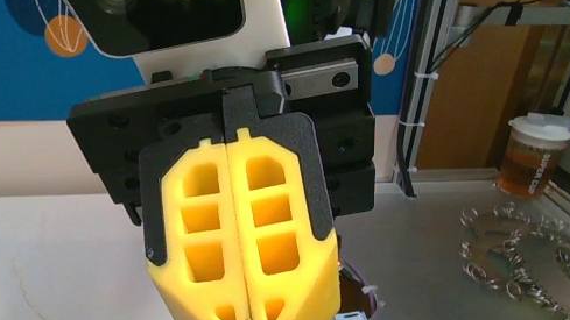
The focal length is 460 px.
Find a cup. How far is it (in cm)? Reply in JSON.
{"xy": [540, 135], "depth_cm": 74.1}
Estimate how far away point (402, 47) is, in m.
0.734
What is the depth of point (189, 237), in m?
0.120
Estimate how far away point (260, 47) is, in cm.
15.1
